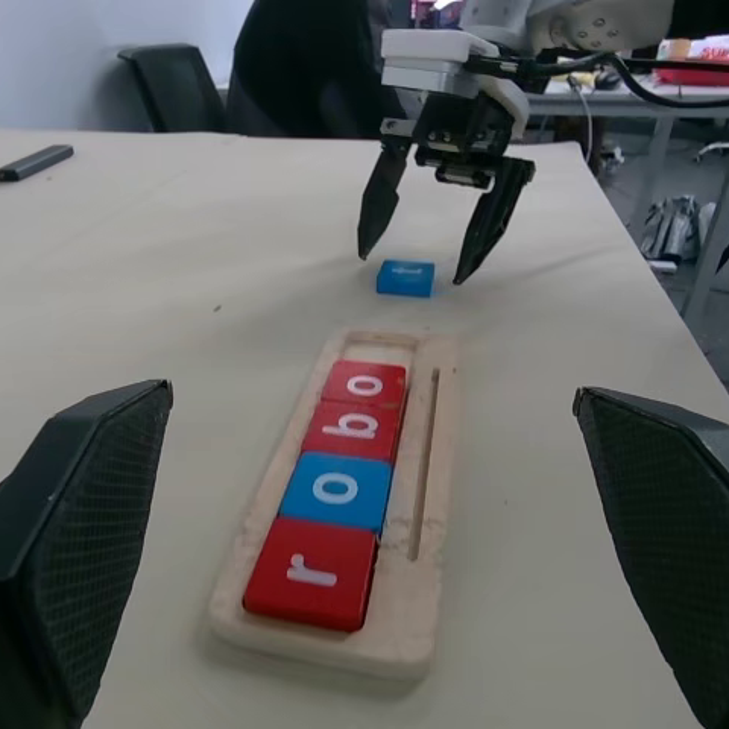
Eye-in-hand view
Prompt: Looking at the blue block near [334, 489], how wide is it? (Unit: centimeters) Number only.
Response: 3.3

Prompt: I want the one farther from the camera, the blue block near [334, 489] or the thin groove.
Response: thin groove

